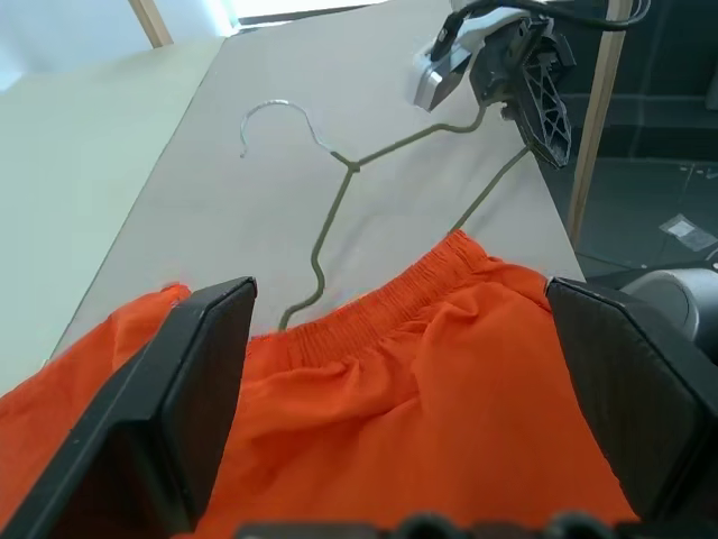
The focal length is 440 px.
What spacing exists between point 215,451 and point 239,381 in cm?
1.6

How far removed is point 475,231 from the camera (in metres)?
0.331

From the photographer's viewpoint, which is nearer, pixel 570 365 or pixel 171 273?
pixel 570 365

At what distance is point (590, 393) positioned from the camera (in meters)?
0.086

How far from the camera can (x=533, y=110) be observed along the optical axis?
34.0 centimetres

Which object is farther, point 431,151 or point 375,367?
point 431,151

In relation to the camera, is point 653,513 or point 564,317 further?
point 564,317

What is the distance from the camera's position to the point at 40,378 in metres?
0.287

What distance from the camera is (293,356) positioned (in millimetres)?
266

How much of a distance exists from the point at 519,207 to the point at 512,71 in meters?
0.101

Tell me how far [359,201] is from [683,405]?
32.6 cm

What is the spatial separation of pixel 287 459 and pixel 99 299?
0.782 ft

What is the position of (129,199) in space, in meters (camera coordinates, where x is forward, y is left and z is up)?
(0.458, 0.237, 0.074)

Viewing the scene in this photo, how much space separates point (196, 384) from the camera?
68mm

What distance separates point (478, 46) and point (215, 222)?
259 millimetres

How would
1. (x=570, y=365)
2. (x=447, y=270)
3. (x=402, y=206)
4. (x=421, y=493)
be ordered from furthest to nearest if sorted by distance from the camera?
(x=402, y=206) → (x=447, y=270) → (x=421, y=493) → (x=570, y=365)

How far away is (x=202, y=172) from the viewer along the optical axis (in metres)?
0.459

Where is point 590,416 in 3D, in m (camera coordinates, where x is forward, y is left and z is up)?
(0.086, -0.045, -0.028)

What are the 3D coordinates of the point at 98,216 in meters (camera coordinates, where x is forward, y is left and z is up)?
(0.450, 0.265, 0.056)

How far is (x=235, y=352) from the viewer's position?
0.086 metres

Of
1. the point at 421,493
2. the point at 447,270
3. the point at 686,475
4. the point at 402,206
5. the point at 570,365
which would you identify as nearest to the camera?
the point at 686,475

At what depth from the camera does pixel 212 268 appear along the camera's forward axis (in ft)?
1.182

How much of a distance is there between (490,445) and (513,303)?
0.082 metres
